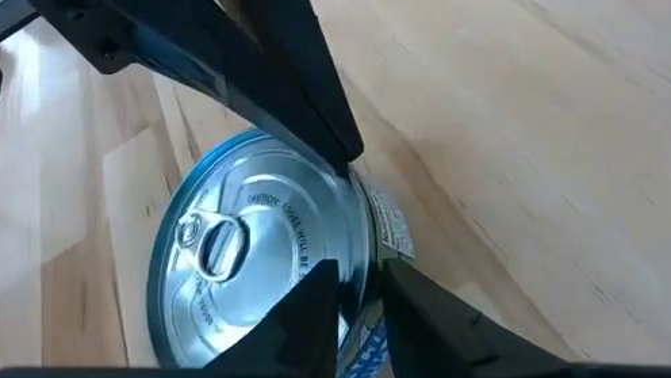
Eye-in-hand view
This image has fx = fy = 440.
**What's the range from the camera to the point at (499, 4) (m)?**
0.202 m

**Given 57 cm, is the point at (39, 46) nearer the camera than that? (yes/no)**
yes

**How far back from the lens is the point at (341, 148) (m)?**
0.111 m

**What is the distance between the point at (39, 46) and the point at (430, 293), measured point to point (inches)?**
15.5 in

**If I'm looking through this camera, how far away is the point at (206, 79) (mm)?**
118 mm

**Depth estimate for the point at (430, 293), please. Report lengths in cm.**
8.4 cm

